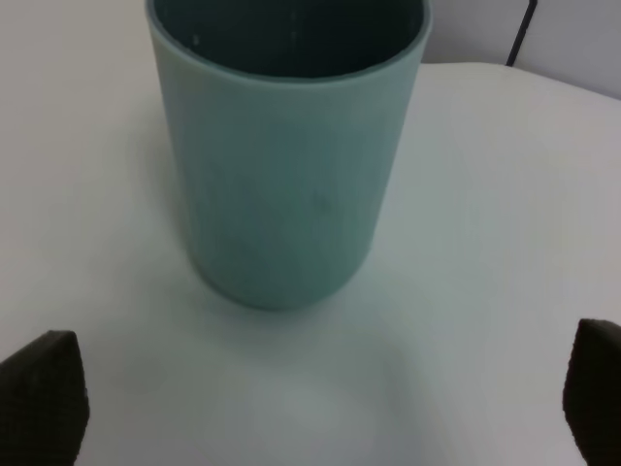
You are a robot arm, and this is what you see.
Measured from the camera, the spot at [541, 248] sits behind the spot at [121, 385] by 65 millimetres.
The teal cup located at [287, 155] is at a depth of 146 millimetres.
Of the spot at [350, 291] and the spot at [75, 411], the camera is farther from the spot at [350, 291].
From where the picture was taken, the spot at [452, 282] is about 226 millimetres away.
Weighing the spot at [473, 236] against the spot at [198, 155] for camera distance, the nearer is the spot at [198, 155].
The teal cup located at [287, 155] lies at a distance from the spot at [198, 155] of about 24 millimetres.
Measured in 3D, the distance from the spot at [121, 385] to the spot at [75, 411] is 69 millimetres.
